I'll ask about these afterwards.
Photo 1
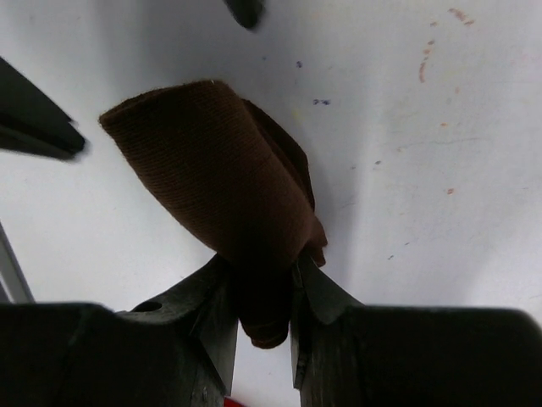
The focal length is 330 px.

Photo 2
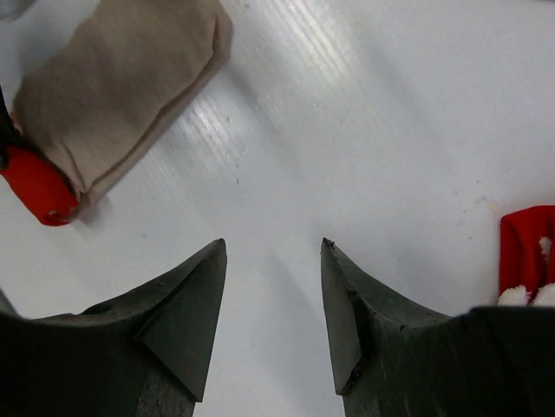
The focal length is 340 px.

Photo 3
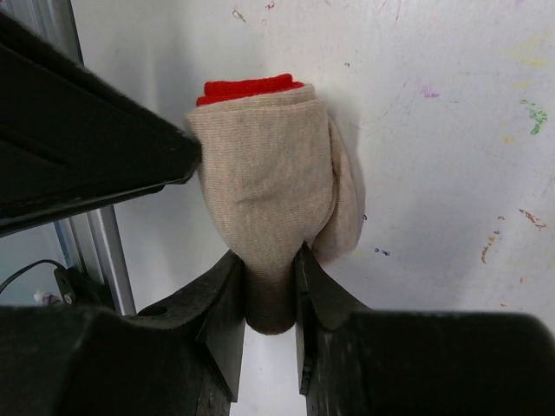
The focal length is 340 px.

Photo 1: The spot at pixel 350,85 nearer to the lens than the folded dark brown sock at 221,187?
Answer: nope
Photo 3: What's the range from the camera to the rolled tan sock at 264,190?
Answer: approx. 11.0 cm
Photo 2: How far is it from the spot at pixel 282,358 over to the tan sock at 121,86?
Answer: approx. 20.8 cm
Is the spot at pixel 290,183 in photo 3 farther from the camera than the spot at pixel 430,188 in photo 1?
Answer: nope
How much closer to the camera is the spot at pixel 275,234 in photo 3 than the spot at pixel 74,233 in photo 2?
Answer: 13.4 cm
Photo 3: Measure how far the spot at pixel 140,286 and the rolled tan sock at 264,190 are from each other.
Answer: approx. 19.0 cm
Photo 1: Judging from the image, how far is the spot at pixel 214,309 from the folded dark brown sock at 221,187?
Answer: approx. 3.4 cm
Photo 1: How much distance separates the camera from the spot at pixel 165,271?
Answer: approx. 18.4 cm
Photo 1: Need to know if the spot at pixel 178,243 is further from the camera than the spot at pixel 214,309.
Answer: yep
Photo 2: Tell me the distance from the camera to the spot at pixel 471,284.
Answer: approx. 20.3 cm
